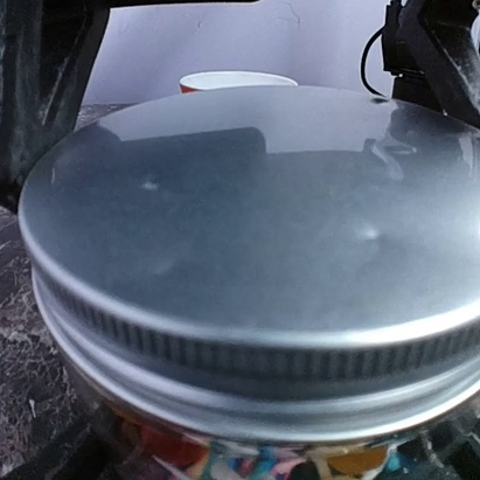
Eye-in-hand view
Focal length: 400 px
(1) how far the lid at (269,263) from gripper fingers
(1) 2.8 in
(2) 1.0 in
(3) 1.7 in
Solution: (1) 2.8 in
